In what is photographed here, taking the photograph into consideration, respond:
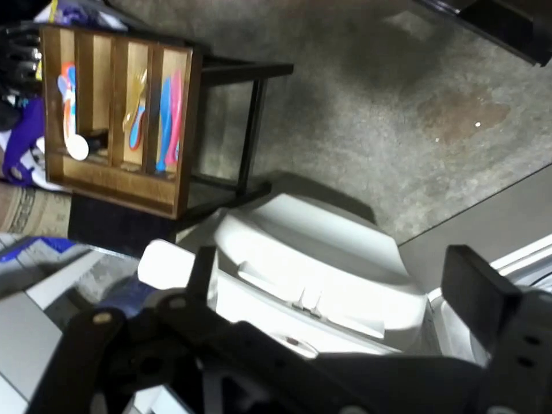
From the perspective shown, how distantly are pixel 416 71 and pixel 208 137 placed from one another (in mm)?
733

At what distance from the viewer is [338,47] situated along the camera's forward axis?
4.536 feet

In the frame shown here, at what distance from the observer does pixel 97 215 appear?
0.872m

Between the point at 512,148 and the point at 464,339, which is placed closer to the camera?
the point at 464,339

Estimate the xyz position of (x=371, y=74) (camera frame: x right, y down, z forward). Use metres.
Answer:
(0.307, -0.430, 1.390)

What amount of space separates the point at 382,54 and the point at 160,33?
761 mm

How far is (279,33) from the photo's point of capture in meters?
1.403

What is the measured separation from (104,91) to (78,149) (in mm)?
123

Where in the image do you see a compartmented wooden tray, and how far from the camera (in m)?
[186, 132], 0.737 m

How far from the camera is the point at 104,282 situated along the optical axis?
1919 millimetres

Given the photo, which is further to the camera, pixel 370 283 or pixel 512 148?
pixel 512 148

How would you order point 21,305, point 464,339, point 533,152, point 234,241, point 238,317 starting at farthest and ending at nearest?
1. point 533,152
2. point 21,305
3. point 464,339
4. point 234,241
5. point 238,317

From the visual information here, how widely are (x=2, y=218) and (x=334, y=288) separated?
47.87 inches

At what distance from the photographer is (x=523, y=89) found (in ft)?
4.336

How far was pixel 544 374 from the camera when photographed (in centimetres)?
8.5

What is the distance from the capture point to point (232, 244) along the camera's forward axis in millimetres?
742

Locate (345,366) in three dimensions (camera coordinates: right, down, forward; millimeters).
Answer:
(15, 35, 94)

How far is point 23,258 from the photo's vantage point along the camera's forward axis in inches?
68.36
